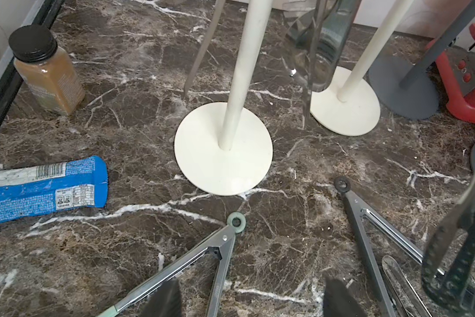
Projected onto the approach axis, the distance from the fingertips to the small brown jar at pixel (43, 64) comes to 26.0 cm.
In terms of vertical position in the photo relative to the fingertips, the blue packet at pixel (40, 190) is further up.
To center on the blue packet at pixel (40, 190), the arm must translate left.
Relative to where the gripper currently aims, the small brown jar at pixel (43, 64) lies 23.1 cm left and 0.2 cm up.
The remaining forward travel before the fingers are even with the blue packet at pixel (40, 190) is 20.4 cm.
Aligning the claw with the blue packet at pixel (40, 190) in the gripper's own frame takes 23.7 cm left and 11.8 cm down.
